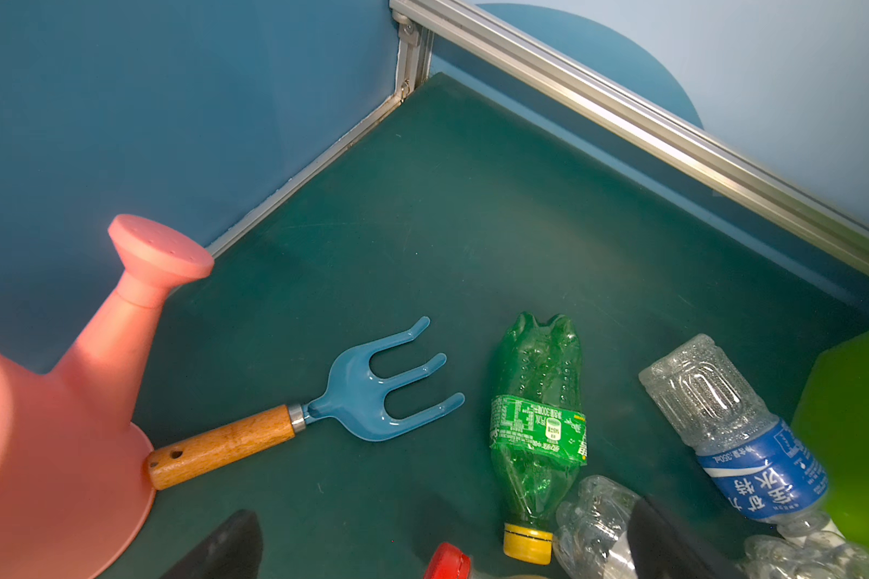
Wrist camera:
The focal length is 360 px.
how far away is the pink watering can near (39, 489) from the camera in this shot
Answer in cm. A rough figure will do. Use a full sentence.
Answer:
The pink watering can near (39, 489) is at a depth of 14 cm.
distance from fingertips to the green bottle near (538, 428)? Answer in cm. A rough figure will do. Use a full sentence.
Answer:
The separation between the fingertips and the green bottle near (538, 428) measures 17 cm.
Is the blue hand fork near (350, 401) less than 40 cm from the gripper's fingertips? Return a boolean.
Answer:
true
How much lateral travel brings the tool tip in line with the pink watering can near (39, 489)? Answer in cm. A rough figure will do. Use a full sentence.
Answer:
The off-center distance of the pink watering can near (39, 489) from the gripper centerline is 15 cm to the left.
